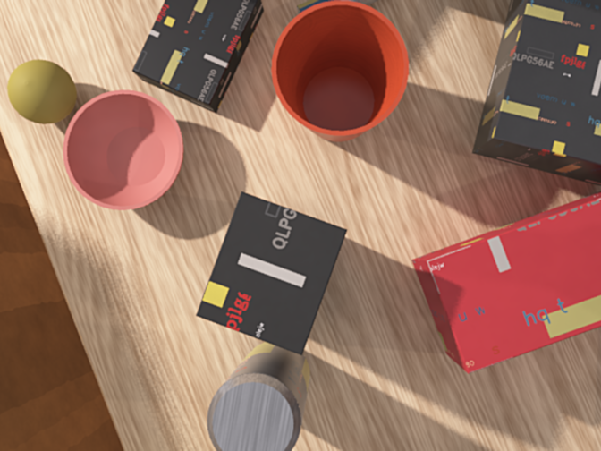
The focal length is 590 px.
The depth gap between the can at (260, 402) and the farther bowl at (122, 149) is 145 millimeters.
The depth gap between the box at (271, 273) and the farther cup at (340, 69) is 128 millimeters.
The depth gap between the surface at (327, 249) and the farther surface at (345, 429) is 119 millimeters.
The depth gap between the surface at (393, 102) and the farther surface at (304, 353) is 84 millimeters.
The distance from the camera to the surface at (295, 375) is 371 millimeters.
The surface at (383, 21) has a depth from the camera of 376 millimeters.
